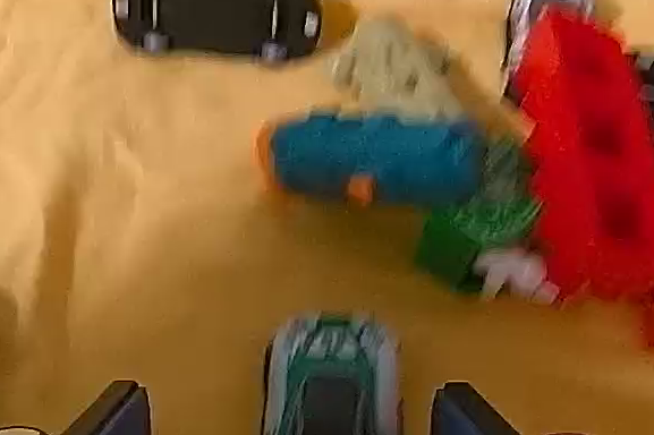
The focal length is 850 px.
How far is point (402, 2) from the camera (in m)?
0.272
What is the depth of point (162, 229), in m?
0.214
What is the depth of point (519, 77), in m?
0.210
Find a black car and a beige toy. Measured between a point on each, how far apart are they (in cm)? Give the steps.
Black car: pixel (169, 5), depth: about 25.2 cm
Beige toy: pixel (383, 66), depth: about 23.1 cm
Difference across the image: about 6.7 cm
Depth difference = 25.2 - 23.1 = 2.1 cm
Distance = sqrt(difference across the image^2 + depth difference^2) = sqrt(6.7^2 + 2.1^2) = 7.0 cm
